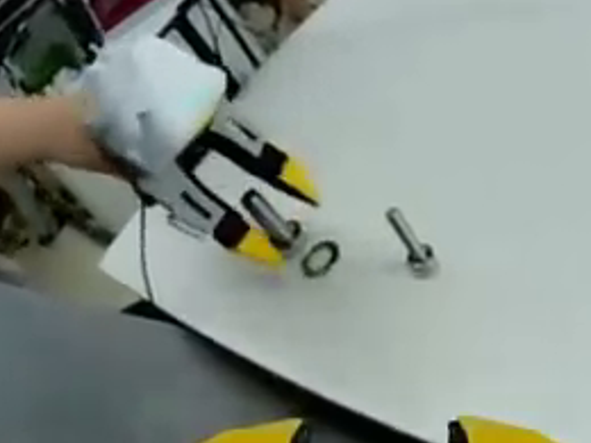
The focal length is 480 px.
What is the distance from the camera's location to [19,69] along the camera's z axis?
390.8cm

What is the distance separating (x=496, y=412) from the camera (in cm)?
23.3

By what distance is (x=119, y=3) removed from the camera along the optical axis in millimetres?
851

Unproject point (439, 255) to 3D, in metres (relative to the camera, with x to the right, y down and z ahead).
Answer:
(0.102, 0.025, 0.330)

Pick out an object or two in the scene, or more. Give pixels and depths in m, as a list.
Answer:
- washer (321, 260): 0.399 m

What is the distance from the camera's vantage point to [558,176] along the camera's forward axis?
31.1 centimetres

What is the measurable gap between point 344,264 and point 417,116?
0.18m

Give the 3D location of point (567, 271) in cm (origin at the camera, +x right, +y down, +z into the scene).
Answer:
(16.6, 3.2, 26.1)

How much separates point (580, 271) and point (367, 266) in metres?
0.16

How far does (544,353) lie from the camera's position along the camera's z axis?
0.24 metres

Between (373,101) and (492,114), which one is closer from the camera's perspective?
(492,114)

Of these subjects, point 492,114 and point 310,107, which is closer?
point 492,114

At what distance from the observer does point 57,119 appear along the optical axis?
0.31 meters

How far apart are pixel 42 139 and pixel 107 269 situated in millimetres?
350

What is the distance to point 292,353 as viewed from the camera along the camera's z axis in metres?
0.35

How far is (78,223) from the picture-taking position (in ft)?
10.75

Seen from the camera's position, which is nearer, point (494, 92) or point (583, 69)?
point (583, 69)

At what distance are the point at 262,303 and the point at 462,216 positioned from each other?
0.18m
